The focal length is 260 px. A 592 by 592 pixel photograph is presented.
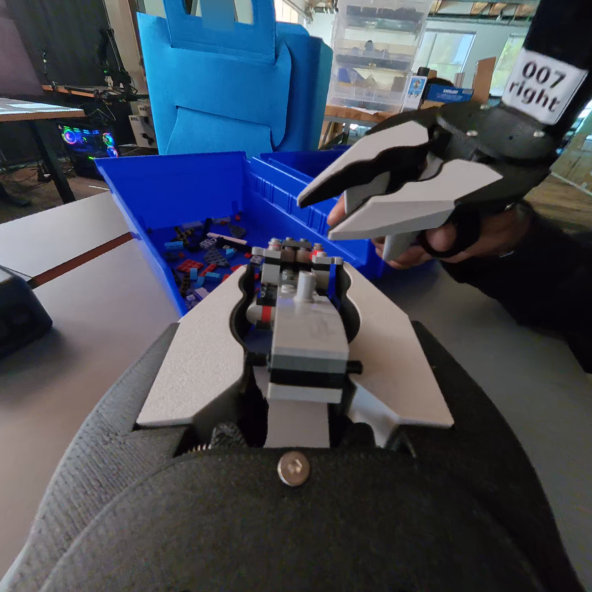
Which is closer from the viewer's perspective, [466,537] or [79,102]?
[466,537]

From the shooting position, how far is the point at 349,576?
0.128ft

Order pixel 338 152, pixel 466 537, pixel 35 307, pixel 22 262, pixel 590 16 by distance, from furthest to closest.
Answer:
pixel 338 152
pixel 22 262
pixel 35 307
pixel 590 16
pixel 466 537

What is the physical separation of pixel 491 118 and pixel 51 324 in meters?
0.385

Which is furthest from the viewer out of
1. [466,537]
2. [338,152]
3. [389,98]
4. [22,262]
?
[389,98]

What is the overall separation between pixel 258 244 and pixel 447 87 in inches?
56.50

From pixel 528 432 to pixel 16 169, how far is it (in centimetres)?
436.7

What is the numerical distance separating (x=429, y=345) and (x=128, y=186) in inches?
16.38

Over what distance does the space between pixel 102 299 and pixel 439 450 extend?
0.328 meters

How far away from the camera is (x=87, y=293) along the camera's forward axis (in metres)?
0.283

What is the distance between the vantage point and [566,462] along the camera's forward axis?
20.2 centimetres

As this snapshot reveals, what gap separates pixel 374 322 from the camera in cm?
9.2

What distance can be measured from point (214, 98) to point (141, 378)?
1.754ft

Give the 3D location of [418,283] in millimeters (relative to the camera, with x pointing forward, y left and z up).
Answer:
(370, -175, 18)

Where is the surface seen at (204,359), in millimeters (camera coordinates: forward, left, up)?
(78, 27, -19)

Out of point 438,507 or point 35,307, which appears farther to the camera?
point 35,307

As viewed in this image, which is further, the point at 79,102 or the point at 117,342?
the point at 79,102

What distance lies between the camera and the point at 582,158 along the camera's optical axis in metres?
4.683

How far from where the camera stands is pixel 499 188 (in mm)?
136

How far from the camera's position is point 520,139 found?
0.507ft

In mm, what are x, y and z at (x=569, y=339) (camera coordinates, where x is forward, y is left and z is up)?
(282, -294, -47)

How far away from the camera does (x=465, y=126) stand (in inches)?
6.39

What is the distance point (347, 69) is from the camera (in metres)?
1.321
